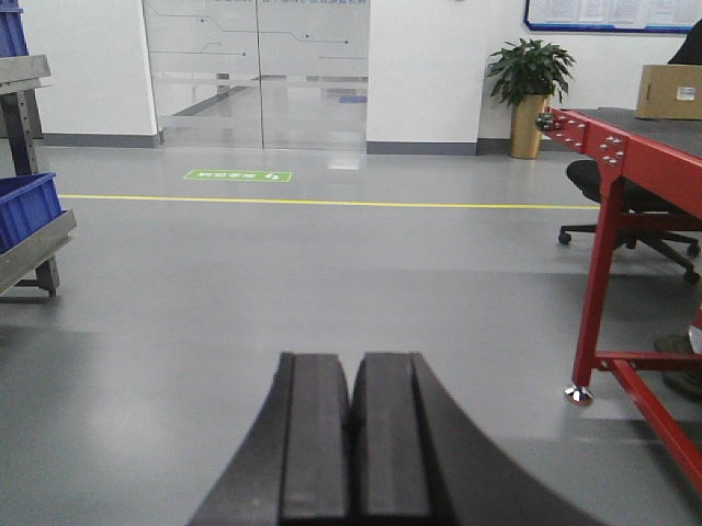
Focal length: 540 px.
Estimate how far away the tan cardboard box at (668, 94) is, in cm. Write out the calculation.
Physical size ≈ 15.2 cm
Edge pixels: (668, 118), (670, 65)
Size in pixels = √((670 - 668)² + (118 - 65)²) = 53 px
Depth = focal length × physical size / size in pixels = 540 × 15.2 / 53 = 154.9 cm
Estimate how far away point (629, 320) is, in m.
2.051
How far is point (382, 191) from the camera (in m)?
3.619
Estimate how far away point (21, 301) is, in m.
2.099
